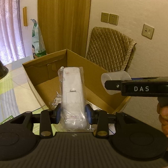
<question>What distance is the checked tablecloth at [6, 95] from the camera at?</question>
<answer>approximately 329 mm</answer>
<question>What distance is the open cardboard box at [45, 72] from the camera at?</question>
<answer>approximately 397 mm</answer>
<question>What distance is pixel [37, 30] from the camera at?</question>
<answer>approximately 386 mm</answer>
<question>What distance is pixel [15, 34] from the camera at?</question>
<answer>approximately 958 mm</answer>
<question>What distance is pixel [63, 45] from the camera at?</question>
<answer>approximately 779 mm</answer>
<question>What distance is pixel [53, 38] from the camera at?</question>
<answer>approximately 674 mm</answer>
